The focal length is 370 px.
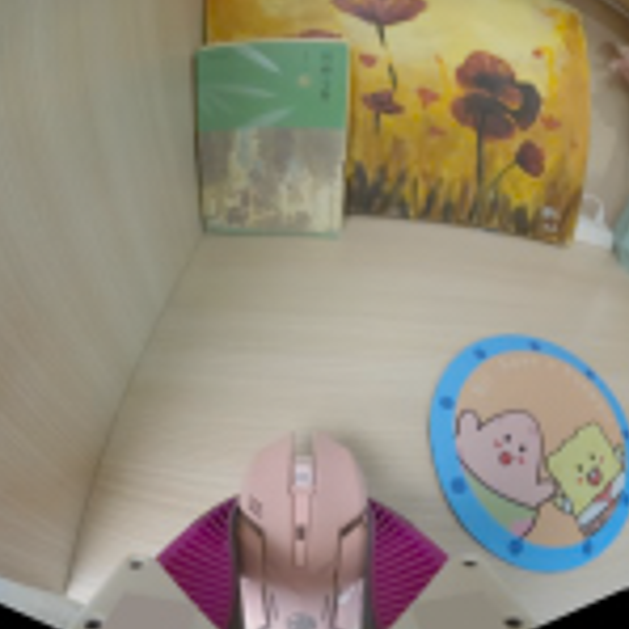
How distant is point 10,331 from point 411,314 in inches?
12.41

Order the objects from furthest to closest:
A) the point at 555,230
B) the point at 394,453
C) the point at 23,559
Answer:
the point at 555,230, the point at 394,453, the point at 23,559

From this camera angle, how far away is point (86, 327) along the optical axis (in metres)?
0.221

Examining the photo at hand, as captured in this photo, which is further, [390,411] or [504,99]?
[504,99]

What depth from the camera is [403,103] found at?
37.6cm

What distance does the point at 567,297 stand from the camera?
365 millimetres

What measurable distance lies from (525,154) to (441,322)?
272mm

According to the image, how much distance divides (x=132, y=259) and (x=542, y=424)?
0.363 m

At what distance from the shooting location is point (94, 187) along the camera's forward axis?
21.6cm

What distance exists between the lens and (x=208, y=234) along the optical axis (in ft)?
1.445

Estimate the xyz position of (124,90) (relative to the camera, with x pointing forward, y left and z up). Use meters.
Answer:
(0.224, 0.146, 0.186)

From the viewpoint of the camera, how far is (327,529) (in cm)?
11.9

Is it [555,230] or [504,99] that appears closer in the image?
[504,99]

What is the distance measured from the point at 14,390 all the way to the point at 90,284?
3.85 inches

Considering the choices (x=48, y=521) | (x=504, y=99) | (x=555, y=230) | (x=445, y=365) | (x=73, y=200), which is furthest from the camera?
(x=555, y=230)

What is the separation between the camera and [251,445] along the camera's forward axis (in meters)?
0.242

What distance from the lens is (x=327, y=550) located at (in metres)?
0.115

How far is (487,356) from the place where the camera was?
29.9 centimetres

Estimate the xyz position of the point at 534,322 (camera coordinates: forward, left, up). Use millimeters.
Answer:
(333, -226, -2)

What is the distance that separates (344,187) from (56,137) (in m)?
0.335

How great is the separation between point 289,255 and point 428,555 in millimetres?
345

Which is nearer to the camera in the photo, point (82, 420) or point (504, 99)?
point (82, 420)

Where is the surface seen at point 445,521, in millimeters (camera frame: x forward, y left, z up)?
(201, -87, -130)
